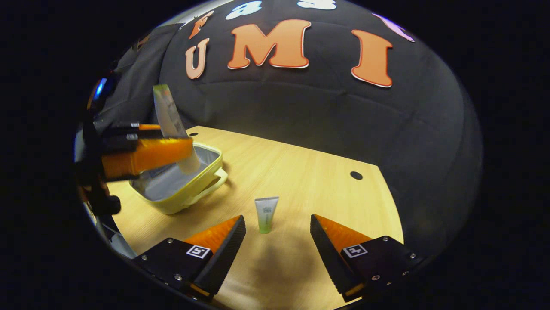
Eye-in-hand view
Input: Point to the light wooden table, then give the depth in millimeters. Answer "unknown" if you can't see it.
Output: (300, 172), 464 millimeters
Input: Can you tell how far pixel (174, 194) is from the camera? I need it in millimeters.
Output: 221 millimeters
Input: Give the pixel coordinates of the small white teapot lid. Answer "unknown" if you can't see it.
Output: unknown
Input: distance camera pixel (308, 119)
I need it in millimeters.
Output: 532 millimeters
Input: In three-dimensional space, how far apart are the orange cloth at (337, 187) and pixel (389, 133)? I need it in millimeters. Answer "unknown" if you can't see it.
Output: unknown
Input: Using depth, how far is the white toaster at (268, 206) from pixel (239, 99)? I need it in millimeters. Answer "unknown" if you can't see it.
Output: unknown
